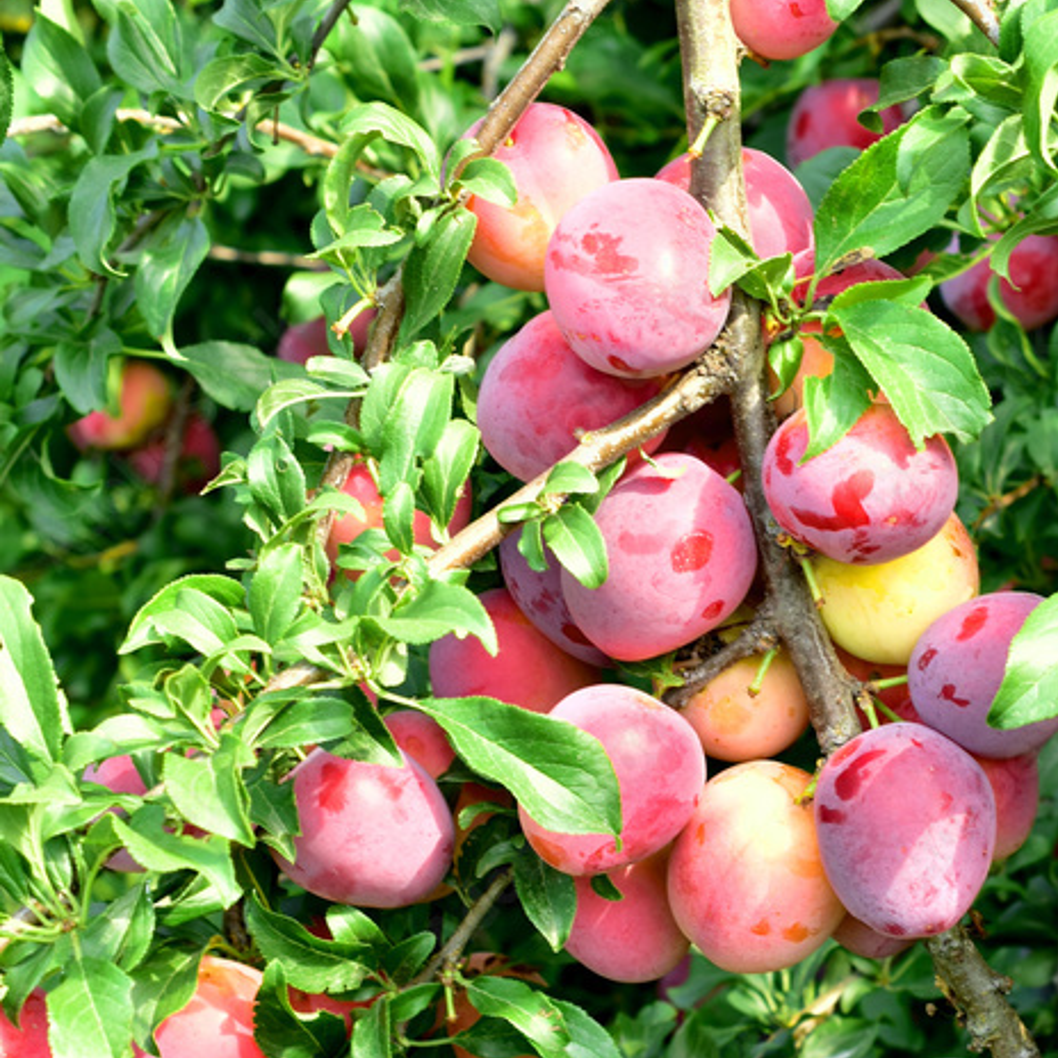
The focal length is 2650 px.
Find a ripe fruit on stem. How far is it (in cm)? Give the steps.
Pixel: (753, 872)
Edges: (749, 764), (758, 972)
Span in the image = √((758 - 749)² + (972 - 764)²) = 208 px
Actual span ≈ 4.3 cm
Distance from the camera = focal length × actual span / span in the image = 2650 × 4.3 / 208 = 54.8 cm
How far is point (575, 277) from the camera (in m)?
0.504
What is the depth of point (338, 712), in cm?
48.4
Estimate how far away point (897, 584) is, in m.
0.549
